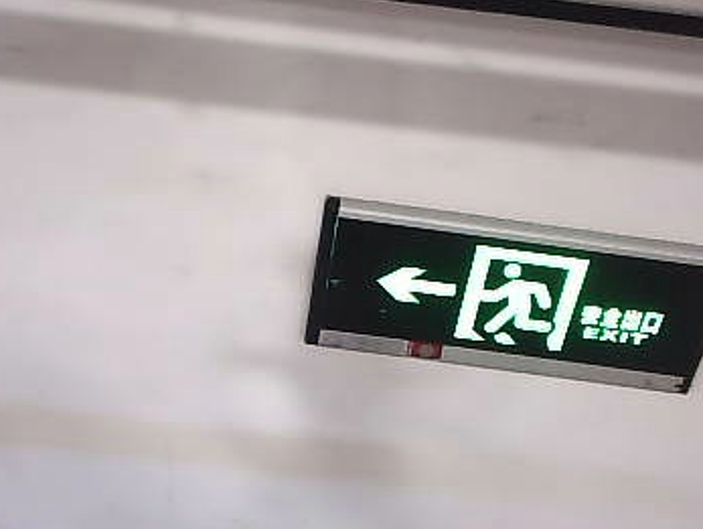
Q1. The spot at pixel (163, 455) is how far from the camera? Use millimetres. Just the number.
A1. 870

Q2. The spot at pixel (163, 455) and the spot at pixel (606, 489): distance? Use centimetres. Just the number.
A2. 44.1

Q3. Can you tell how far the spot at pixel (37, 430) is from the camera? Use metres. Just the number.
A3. 0.836

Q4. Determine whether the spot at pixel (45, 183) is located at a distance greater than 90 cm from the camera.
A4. No.

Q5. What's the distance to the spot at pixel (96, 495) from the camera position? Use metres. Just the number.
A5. 0.895

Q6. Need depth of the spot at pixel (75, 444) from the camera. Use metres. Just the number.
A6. 0.851

